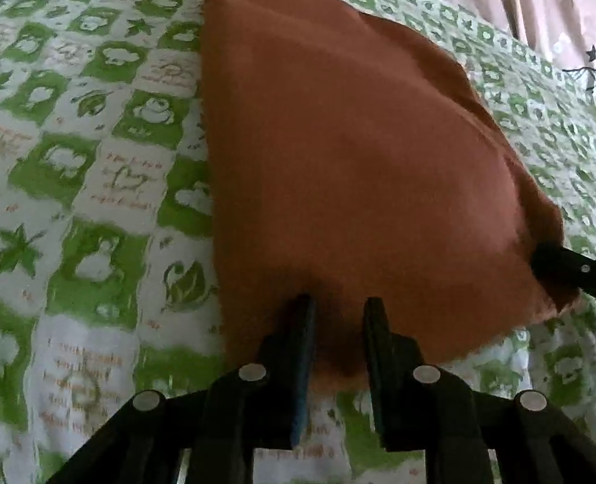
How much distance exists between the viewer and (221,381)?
0.08 m

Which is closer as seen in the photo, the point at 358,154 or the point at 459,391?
the point at 459,391

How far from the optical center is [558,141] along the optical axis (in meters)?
0.37

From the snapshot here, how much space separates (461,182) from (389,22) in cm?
20.2

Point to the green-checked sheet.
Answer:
[33, 175]

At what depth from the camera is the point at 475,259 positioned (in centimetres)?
16.1

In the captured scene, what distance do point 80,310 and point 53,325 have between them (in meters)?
0.01

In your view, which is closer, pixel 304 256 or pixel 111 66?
pixel 304 256

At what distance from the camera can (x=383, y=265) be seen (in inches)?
5.39

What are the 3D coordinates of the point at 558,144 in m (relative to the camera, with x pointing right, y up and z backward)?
(0.352, 0.129, -0.369)

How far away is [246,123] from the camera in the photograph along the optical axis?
0.486 ft

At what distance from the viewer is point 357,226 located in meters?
0.14

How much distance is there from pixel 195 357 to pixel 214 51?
0.16m

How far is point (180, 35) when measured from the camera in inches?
8.73

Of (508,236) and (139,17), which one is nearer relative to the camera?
(508,236)

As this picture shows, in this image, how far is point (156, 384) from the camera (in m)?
0.11

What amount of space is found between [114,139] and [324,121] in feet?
0.36

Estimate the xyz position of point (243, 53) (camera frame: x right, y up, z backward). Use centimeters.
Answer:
(-3.3, 10.3, -17.3)
